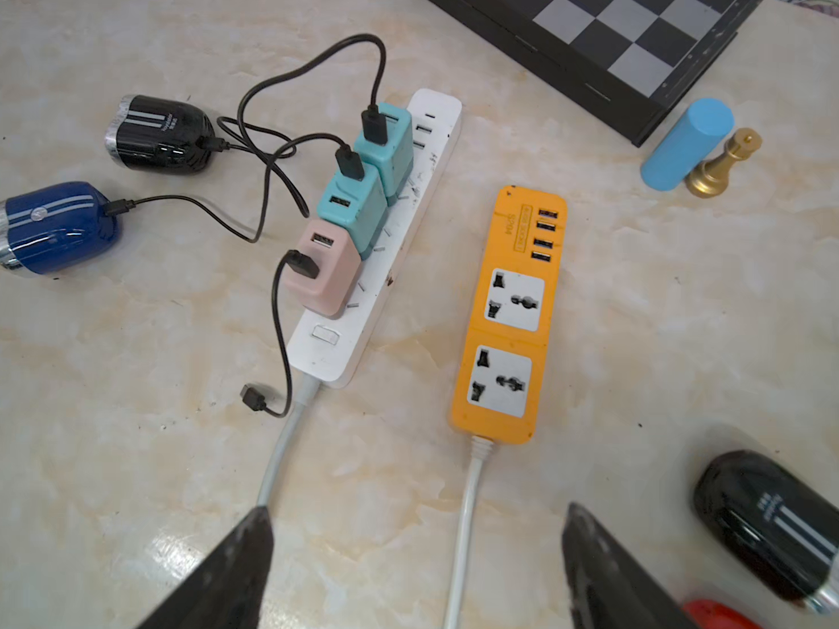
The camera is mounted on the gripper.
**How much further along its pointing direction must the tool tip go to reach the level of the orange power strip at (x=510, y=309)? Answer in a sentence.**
In the gripper's forward direction, the gap from the tips to the orange power strip at (x=510, y=309) measures 0.156 meters.

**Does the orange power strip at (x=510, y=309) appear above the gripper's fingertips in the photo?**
Yes.

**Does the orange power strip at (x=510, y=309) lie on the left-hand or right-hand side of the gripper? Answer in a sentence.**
Relative to the end effector, the orange power strip at (x=510, y=309) falls on the right.

